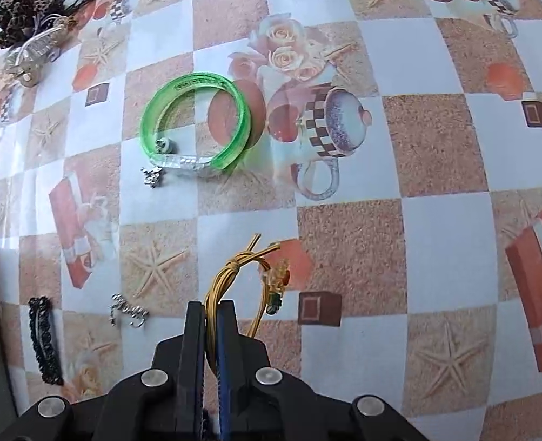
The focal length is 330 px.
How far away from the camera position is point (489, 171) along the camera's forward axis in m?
0.177

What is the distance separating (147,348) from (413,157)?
21.5 centimetres

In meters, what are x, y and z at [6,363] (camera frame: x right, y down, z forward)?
(-0.261, 0.148, 0.234)

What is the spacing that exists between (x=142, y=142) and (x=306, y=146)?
10.8cm

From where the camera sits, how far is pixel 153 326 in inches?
8.19

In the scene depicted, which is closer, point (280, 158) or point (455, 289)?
point (455, 289)

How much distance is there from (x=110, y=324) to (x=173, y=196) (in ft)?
0.349

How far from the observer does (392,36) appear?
0.200m

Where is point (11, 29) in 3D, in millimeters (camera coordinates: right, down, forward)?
(-301, -244, 263)

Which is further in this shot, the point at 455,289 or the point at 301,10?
the point at 301,10

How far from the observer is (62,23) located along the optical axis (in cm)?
26.4

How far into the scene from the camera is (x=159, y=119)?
0.742 feet

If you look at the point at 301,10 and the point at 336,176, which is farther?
the point at 301,10

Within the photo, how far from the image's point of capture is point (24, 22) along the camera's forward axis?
0.875ft

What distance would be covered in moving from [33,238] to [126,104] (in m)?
0.148

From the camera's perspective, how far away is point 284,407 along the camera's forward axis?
63 millimetres

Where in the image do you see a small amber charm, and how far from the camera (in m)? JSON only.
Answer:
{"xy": [277, 278], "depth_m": 0.141}

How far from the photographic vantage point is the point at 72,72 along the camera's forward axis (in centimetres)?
26.1
